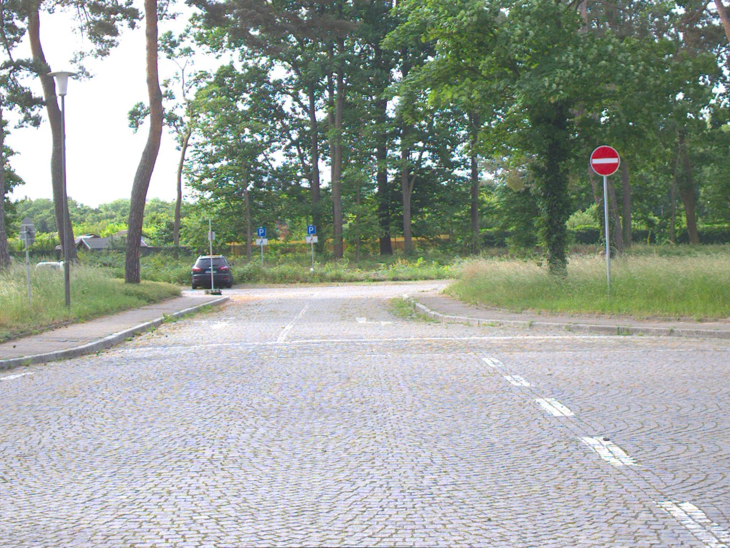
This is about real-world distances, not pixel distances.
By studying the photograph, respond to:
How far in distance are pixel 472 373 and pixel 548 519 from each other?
383 inches

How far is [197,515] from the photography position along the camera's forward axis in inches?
348

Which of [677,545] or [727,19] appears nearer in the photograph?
[677,545]

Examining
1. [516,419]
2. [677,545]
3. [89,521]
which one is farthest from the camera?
[516,419]

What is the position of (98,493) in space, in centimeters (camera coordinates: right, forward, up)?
(-165, 966, -135)

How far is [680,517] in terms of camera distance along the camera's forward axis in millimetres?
8608

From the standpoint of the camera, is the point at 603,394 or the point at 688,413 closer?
the point at 688,413

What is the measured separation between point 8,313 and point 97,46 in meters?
28.7

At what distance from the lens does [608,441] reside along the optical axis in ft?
38.7

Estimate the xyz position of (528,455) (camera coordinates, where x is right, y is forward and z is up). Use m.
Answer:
(1.16, 11.13, -1.28)

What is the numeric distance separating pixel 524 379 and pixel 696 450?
622 centimetres

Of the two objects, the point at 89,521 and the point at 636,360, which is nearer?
the point at 89,521

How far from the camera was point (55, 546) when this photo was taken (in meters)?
7.94

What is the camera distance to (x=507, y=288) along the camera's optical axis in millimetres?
40156

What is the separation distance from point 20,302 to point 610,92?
14.2 metres

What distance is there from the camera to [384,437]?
12222 mm

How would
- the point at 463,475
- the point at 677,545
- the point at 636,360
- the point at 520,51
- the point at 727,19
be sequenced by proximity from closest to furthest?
the point at 677,545, the point at 463,475, the point at 636,360, the point at 520,51, the point at 727,19

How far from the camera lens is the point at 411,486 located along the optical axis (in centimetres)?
978

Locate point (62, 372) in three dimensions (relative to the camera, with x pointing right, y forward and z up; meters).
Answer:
(-3.97, 20.42, -1.28)

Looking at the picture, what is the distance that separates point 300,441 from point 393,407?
105 inches

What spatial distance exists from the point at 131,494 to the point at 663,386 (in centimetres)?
786

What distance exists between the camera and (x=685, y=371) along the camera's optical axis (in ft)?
59.5

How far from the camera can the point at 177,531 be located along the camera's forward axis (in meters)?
8.36
